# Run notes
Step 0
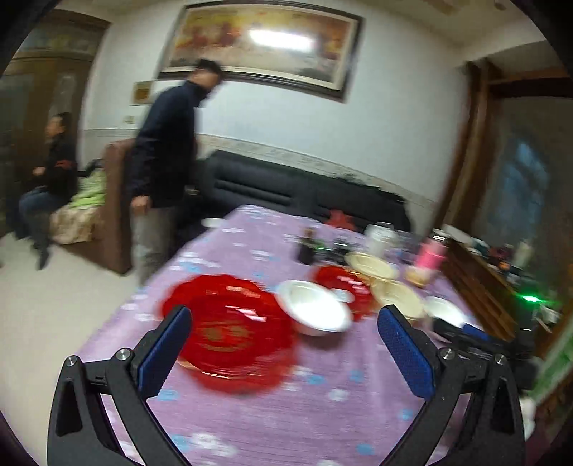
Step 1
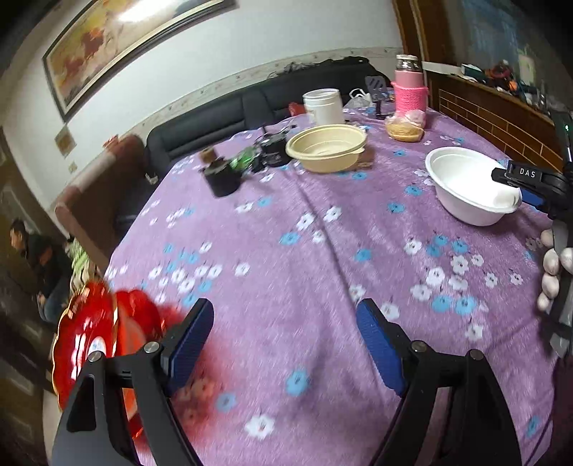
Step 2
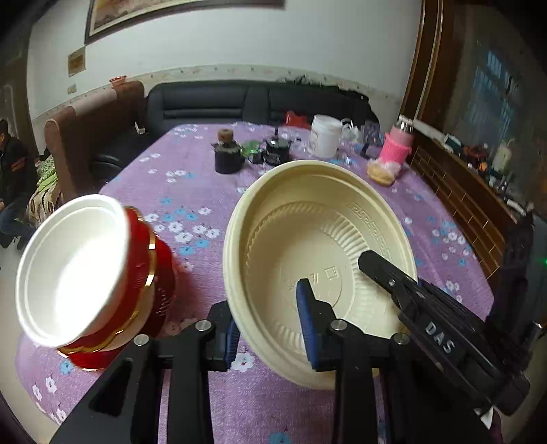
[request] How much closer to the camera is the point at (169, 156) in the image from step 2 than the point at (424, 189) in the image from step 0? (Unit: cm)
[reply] 130.1 cm.
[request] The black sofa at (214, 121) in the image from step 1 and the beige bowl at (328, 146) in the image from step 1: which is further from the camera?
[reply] The black sofa.
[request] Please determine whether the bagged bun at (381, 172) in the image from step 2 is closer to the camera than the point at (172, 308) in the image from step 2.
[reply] No.
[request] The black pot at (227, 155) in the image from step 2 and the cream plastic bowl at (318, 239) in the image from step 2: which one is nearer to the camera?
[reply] The cream plastic bowl.
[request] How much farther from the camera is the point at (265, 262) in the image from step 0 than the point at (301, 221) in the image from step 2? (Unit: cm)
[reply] 40.4 cm.
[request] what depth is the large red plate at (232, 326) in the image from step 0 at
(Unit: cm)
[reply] 33.3 cm.
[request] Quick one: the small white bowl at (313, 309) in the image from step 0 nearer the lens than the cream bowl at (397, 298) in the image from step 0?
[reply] Yes.
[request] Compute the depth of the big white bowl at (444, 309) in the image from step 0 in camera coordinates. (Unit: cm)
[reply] 47.3 cm.
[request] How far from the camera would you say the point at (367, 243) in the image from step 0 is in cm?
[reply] 71.6 cm.
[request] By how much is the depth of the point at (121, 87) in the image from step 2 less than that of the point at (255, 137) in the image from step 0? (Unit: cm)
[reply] 76.5 cm.
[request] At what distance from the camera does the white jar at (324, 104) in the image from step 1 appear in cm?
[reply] 40.2 cm.
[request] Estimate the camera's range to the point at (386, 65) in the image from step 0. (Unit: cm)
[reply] 134.7 cm.
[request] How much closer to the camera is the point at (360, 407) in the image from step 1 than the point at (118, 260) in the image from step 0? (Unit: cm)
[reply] 104.9 cm.
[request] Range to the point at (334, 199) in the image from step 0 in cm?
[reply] 165.9 cm.
